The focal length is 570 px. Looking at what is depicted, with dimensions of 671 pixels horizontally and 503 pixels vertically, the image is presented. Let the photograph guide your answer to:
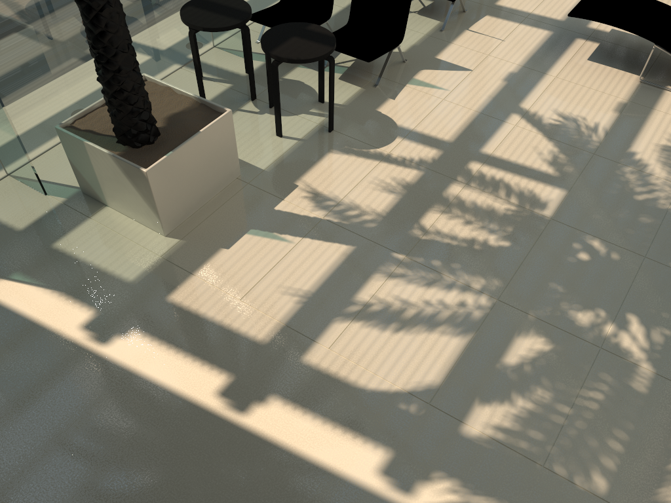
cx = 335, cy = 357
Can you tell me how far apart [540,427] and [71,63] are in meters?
5.10

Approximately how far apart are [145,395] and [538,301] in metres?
3.00

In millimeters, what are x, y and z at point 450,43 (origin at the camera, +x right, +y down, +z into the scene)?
(1357, -3711, 6744)

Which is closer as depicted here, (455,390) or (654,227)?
(455,390)

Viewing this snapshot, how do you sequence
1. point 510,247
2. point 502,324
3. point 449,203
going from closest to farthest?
point 502,324, point 510,247, point 449,203

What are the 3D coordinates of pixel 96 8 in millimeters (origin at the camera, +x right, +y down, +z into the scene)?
(-1529, -2235, 3658)

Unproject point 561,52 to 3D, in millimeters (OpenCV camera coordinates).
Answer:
(2645, -3566, 6674)

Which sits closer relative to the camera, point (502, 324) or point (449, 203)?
point (502, 324)

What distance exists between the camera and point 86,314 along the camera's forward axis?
4272 mm

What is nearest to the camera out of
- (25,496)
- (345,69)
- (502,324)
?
(25,496)

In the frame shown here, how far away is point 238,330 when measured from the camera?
4.22 m

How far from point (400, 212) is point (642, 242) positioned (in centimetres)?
206

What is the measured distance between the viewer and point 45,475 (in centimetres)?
353

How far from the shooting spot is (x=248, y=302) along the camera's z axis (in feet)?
14.3

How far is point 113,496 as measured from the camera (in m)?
3.46

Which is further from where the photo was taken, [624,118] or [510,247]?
[624,118]

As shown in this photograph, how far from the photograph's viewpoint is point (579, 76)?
251 inches

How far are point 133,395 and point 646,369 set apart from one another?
3610 mm

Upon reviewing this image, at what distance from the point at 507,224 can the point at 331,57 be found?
85.3 inches

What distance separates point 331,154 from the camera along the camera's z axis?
17.9 ft

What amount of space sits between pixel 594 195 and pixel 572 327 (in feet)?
5.37

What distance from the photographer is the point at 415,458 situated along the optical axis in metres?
3.65

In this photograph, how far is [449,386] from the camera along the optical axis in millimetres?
3967
